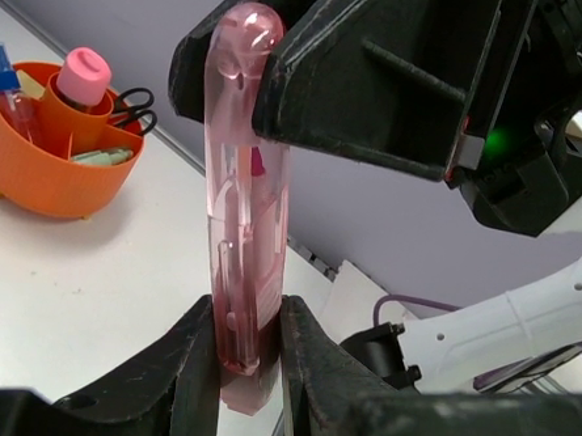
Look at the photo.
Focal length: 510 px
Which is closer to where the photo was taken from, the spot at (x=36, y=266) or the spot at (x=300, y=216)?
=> From the camera's viewpoint, the closer of the spot at (x=36, y=266) and the spot at (x=300, y=216) is the spot at (x=36, y=266).
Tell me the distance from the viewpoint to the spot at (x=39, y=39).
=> In camera coordinates, the spot at (x=39, y=39) has a depth of 708 millimeters.
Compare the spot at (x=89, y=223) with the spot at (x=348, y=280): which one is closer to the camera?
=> Between the spot at (x=348, y=280) and the spot at (x=89, y=223), the nearer to the camera turns out to be the spot at (x=89, y=223).
